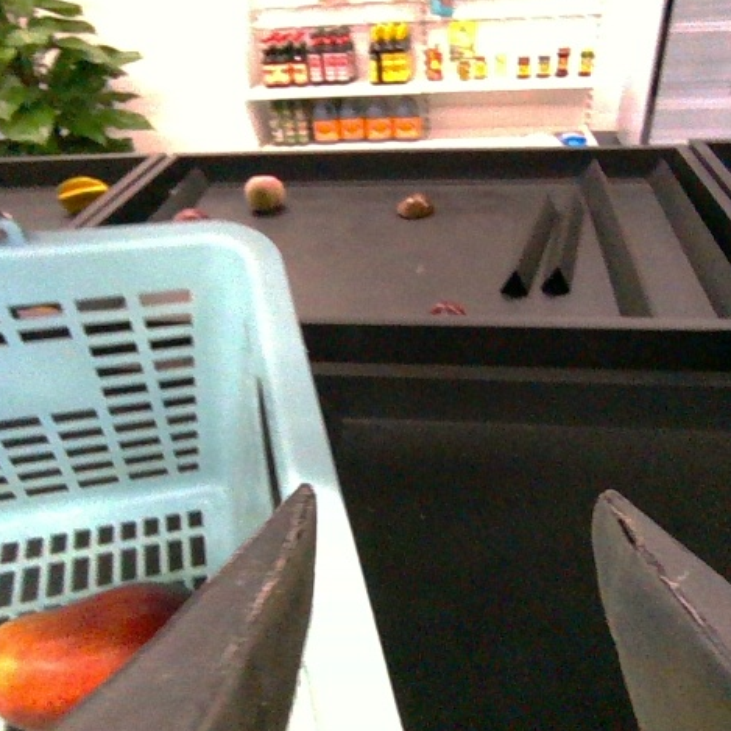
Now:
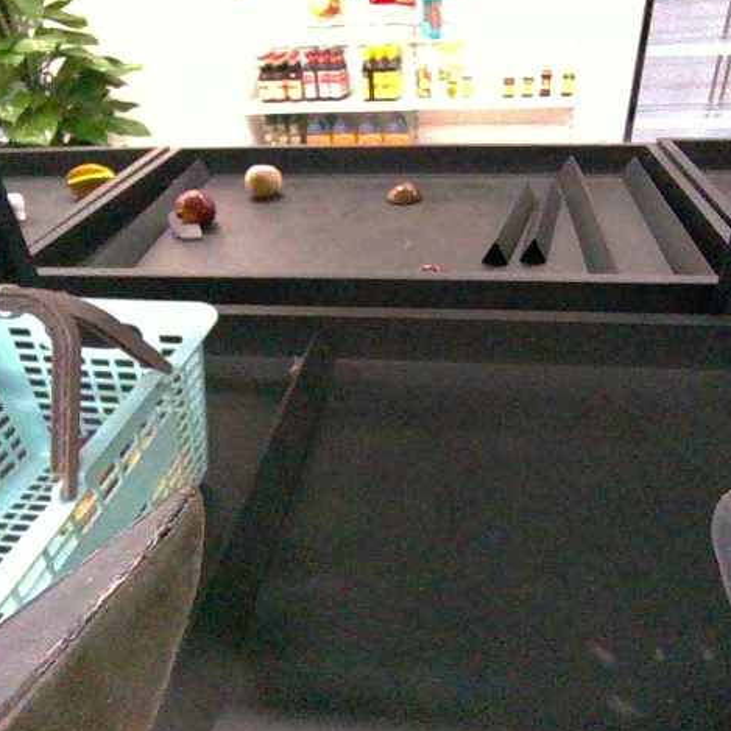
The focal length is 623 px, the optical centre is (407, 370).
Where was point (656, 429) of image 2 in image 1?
[700, 515]
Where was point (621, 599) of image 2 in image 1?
out of view
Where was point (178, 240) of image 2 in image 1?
hidden
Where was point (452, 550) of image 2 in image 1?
[472, 683]
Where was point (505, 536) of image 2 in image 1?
[532, 663]
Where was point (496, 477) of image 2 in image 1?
[520, 581]
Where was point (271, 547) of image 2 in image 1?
hidden
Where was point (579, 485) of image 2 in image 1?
hidden
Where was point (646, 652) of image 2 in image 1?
out of view
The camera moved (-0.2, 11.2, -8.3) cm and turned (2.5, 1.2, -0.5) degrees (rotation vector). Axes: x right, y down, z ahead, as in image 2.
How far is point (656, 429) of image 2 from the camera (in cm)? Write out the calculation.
In image 1: (700, 515)
Lens distortion: small
With the camera's turn undone = (700, 515) rotated by (-2.5, -1.2, 0.5) degrees = (686, 545)
Shift in y = 545 - 429 = 116 px
Pixels from centre = 545 - 370 = 175 px
Depth = (focal length * move down - pixels from centre * move ahead) / shift = (623 * 11.2 - 175 * (-8.3)) / 116 = (6977.6 - (-1452.5)) / 116 = 8430.1 / 116 = 72.7 cm
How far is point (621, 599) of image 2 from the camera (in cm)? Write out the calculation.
In image 1: out of view, so can't triangulate
Estimated depth ≈ 53.6 cm
